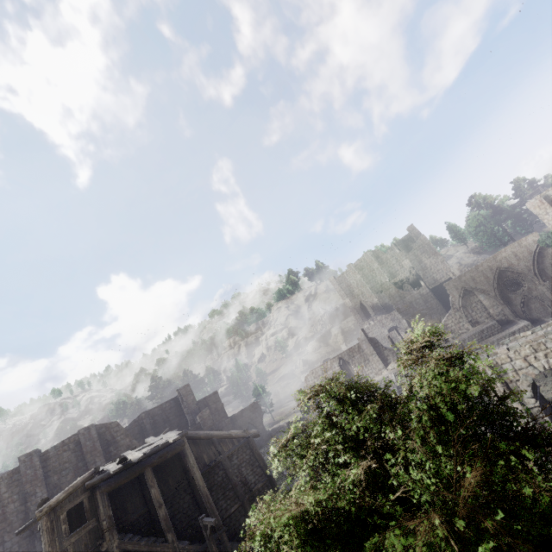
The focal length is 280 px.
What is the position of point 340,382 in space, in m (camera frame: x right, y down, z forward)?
(1.86, 3.09, 8.00)

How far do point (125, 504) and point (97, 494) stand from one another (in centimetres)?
280

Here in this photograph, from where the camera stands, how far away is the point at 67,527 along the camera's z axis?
12.7 metres

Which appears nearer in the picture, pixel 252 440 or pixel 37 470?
pixel 252 440

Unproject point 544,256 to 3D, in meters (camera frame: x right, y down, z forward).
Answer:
(27.58, -1.99, 28.33)

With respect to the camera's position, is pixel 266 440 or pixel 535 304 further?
pixel 266 440

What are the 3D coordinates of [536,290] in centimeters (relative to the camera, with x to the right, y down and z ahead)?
(2744, 150, 2903)

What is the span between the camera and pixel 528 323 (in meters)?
26.1

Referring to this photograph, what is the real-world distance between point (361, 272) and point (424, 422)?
185 ft

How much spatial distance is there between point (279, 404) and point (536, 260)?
56309 millimetres

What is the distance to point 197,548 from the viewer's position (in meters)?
14.4

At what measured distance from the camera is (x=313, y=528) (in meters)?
5.66

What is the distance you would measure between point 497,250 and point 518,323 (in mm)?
64020

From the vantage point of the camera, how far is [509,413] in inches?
260

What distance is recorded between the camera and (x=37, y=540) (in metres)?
21.6

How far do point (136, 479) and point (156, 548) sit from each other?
3886 millimetres

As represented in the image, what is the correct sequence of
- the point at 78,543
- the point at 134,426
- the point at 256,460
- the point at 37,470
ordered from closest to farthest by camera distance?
the point at 78,543, the point at 256,460, the point at 37,470, the point at 134,426

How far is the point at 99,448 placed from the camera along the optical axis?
25734mm

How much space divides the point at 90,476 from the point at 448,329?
1443 inches

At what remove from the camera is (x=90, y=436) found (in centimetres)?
2592

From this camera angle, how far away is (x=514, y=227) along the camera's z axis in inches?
2474

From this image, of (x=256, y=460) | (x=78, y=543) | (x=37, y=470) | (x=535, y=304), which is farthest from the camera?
(x=535, y=304)

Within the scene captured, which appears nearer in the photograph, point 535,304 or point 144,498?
point 144,498
